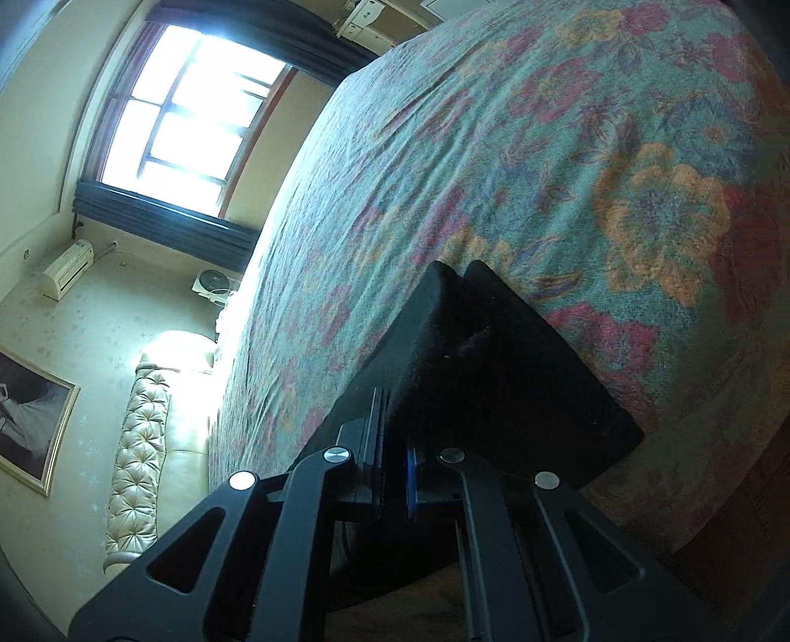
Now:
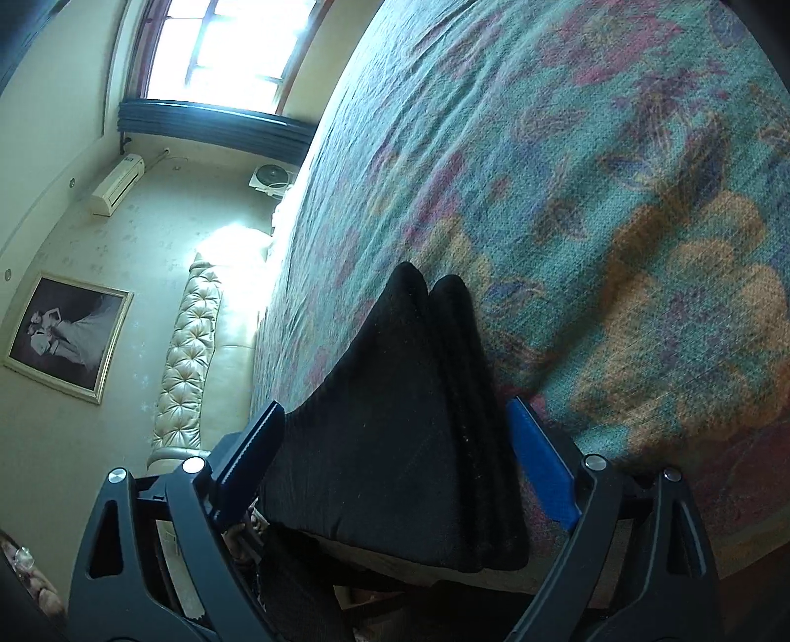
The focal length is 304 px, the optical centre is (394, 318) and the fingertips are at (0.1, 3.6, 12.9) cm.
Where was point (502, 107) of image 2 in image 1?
[487, 149]
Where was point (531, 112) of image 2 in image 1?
[512, 146]
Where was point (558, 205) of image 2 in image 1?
[550, 189]
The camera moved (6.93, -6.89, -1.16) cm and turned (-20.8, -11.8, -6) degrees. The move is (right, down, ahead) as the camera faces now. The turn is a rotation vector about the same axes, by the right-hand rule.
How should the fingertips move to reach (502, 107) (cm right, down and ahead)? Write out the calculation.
Match in image 1: (487, 149)
Lens distortion: significant, but it mostly cancels in the depth
Corrected for the turn = (487, 149) rotated by (20.8, 11.8, 6) degrees = (649, -59)
Shift in y = -59 - 107 = -166 px
Pixels from centre = -59 - 318 = -377 px
Depth = (focal length * move down - pixels from centre * move ahead) / shift = (304 * (-6.89) - (-377) * (-1.16)) / (-166) = (-2094.56 - 437.32) / (-166) = -2531.88 / (-166) = 15.3 cm
Right of the camera ~ 7.0 cm
Down from the camera ~ -13.7 cm
From the fingertips = (right, down, depth) - fingertips = (7.0, -13.7, 15.3) - (0.1, 3.6, 12.9) = (6.9, -17.3, 2.4) cm
Is that point where the fingertips would close? no
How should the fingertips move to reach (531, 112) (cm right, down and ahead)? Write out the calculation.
Match in image 1: (512, 146)
Lens distortion: too large to triangulate
Estimated depth ~ 13.1 cm
Right of the camera ~ 7.9 cm
Down from the camera ~ -11.8 cm
From the fingertips = (right, down, depth) - fingertips = (7.9, -11.8, 13.1) - (0.1, 3.6, 12.9) = (7.8, -15.4, 0.2) cm
Is that point where the fingertips would close? no
